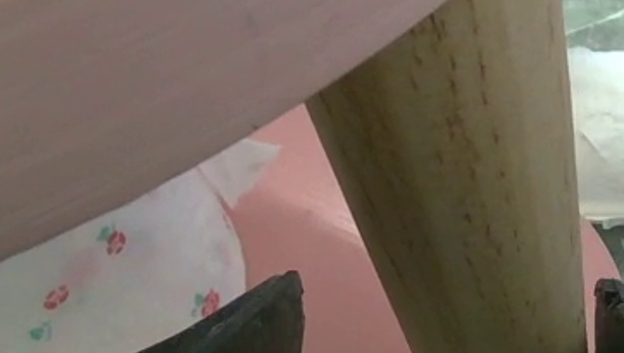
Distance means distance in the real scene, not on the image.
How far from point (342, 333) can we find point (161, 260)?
5.4 centimetres

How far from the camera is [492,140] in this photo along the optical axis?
0.296 ft

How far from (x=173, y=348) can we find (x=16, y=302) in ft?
0.269

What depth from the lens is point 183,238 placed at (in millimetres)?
211

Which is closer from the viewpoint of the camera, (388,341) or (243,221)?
(388,341)

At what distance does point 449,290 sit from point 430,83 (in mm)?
39

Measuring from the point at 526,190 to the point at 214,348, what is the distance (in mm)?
48

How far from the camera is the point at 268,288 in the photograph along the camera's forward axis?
13.8 cm

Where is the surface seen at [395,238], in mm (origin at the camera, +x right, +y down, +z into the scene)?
(12, 9, 106)

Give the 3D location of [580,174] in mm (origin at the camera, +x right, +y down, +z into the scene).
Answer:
(144, -1, 388)

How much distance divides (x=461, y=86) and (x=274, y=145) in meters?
0.199

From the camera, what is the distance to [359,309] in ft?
0.721

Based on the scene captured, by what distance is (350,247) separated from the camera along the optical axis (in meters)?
0.236

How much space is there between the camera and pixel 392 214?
102 mm

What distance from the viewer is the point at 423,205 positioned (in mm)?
98

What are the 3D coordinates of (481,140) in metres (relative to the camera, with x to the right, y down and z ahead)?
(0.021, -0.004, 0.090)

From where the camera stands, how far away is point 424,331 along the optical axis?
122 millimetres

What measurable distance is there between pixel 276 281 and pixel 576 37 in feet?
1.618

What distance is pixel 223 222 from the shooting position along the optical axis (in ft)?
0.775
